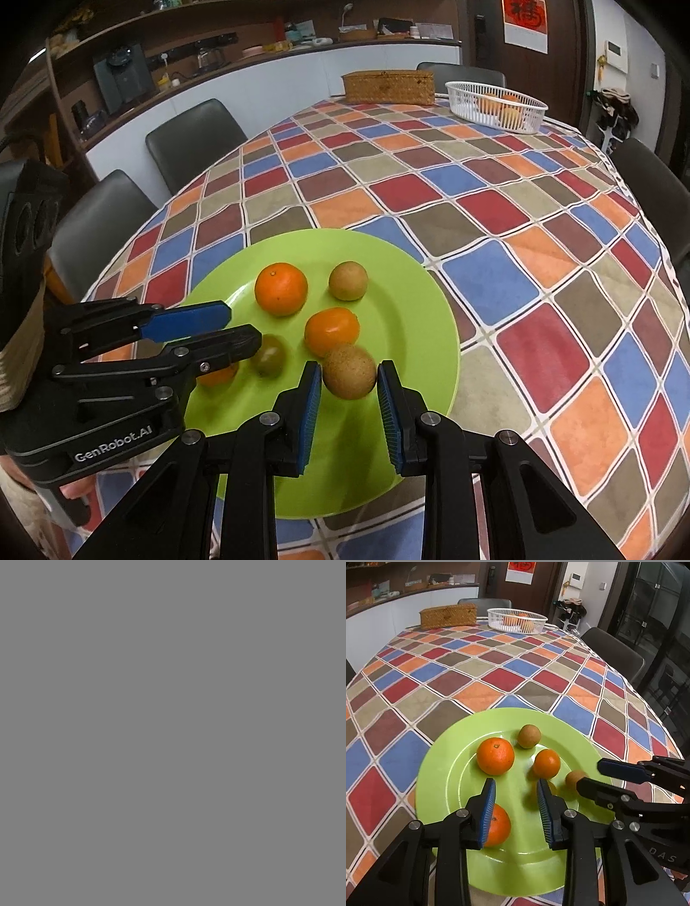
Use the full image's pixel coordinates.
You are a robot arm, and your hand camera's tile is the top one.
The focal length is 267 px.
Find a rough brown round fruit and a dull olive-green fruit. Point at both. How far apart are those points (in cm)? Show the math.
Rough brown round fruit: pixel (349, 371), depth: about 11.2 cm
Dull olive-green fruit: pixel (270, 356), depth: about 16.0 cm
Gap in the image plane: about 5.0 cm
Depth gap = 16.0 - 11.2 = 4.8 cm
Straight-line distance = sqrt(gap in the image plane^2 + depth gap^2) = sqrt(5.0^2 + 4.8^2) = 6.9 cm
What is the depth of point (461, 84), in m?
0.49
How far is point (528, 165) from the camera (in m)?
0.32
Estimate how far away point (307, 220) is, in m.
0.28
